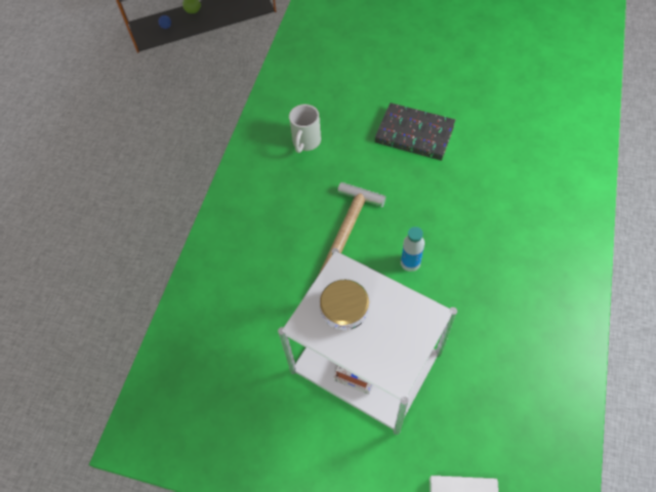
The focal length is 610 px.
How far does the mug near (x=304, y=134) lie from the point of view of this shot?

Approximately 147 centimetres.

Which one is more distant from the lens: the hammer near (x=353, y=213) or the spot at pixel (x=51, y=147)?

The spot at pixel (x=51, y=147).

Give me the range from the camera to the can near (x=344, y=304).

Approximately 104 centimetres.

